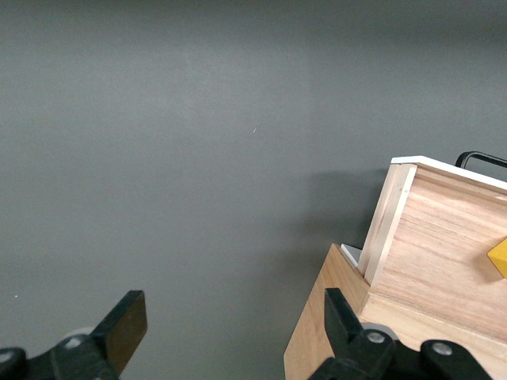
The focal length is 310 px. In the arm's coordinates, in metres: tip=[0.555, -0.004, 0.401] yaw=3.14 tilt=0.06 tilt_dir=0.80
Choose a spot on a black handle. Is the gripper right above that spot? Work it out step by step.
Black handle: at (481, 156)
Going straight down, the gripper lands at: (259, 198)
Offset right in the picture ≈ 0.323 m
Offset up in the picture ≈ 0.074 m
Picture right, in the arm's axes = (cos(yaw), sin(yaw)) = (cos(3.14), sin(3.14)) = (-1.000, 0.002)
Picture up, in the arm's axes = (-sin(yaw), cos(yaw)) = (-0.002, -1.000)
Move = offset right × picture right + offset up × picture up = 0.323 × (-1.000, 0.002) + 0.074 × (-0.002, -1.000) = (-0.323, -0.073) m
Goal = tip + move = (0.555, -0.004) + (-0.323, -0.073) = (0.232, -0.077) m
Distance to move = √((-0.323)² + (-0.073)²) = 0.331 m
Lined up (within 0.02 m)? 0.331 ≥ 0.02, so no
